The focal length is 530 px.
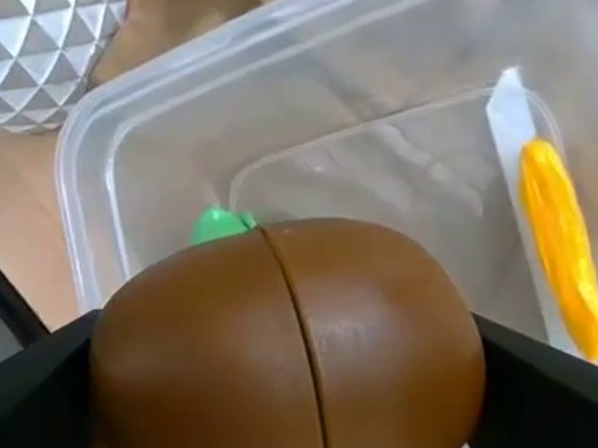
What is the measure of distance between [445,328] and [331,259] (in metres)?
0.020

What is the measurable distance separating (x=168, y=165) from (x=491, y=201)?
0.110 m

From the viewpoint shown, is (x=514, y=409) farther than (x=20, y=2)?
No

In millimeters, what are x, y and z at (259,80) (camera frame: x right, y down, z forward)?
(-12, -43, 161)

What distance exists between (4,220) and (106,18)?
0.420 ft

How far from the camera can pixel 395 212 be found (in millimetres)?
194

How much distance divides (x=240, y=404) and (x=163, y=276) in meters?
0.024

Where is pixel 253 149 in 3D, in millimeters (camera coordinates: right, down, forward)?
(-18, -28, 198)

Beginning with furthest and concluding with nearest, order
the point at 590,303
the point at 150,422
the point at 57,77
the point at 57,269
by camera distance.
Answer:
the point at 57,269 > the point at 57,77 > the point at 590,303 > the point at 150,422

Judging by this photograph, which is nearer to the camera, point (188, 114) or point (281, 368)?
point (281, 368)

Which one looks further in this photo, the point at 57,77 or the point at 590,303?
the point at 57,77

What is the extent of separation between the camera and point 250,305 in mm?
75

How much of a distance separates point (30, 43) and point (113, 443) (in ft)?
0.564

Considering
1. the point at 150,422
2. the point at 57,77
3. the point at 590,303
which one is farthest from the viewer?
the point at 57,77

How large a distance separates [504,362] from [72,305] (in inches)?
8.87

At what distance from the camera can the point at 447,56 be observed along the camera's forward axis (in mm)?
175

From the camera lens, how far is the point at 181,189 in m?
0.193

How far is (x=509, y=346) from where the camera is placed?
89 mm

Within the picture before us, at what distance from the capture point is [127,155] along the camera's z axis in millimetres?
174

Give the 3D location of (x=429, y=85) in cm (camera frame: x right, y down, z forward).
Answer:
(4.3, -4.7, 18.8)

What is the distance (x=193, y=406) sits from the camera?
7.1 centimetres

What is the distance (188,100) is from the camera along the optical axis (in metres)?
0.163

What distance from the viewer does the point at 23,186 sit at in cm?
26.4
